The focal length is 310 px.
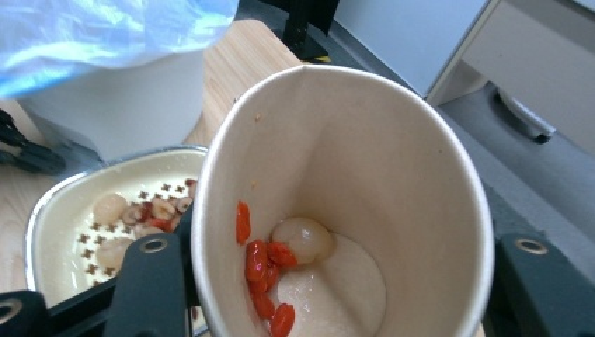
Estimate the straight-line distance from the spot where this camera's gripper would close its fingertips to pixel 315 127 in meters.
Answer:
0.024

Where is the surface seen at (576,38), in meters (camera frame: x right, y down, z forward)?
(0.942, -0.437, 1.024)

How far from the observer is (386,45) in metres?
1.620

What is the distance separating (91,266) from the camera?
214 millimetres

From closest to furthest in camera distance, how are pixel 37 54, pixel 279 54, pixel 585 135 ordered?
pixel 37 54 < pixel 279 54 < pixel 585 135

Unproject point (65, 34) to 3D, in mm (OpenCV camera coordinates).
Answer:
(-149, -86, 195)

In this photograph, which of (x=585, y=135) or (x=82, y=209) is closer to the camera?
(x=82, y=209)

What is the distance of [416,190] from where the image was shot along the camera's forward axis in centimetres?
9.9

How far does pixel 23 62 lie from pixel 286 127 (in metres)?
0.200

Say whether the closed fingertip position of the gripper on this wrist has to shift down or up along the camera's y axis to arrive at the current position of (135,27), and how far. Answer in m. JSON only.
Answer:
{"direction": "up", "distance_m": 0.103}

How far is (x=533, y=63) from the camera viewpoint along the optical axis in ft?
3.742

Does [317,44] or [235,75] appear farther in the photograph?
[317,44]

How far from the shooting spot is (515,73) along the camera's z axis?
1.200 metres

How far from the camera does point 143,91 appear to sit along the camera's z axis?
293 mm

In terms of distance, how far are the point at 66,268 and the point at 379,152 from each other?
224 millimetres

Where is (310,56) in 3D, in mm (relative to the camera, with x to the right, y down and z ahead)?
(79, -619, 1693)

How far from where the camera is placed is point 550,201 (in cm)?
136.8

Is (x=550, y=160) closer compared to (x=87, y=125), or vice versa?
(x=87, y=125)

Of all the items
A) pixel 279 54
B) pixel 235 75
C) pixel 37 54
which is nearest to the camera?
pixel 37 54

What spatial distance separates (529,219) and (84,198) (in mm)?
1564

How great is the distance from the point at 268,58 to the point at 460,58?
1.149 meters

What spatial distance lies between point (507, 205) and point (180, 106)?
141.8cm

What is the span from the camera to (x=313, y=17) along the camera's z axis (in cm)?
162.8

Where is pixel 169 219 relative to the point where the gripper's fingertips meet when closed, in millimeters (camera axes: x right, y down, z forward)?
(-104, 32, 114)

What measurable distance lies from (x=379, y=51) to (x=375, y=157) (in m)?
1.736

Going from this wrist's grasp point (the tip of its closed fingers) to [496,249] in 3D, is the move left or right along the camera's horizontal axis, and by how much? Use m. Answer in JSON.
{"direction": "right", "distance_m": 0.037}

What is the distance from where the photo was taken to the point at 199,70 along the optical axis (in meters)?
0.381
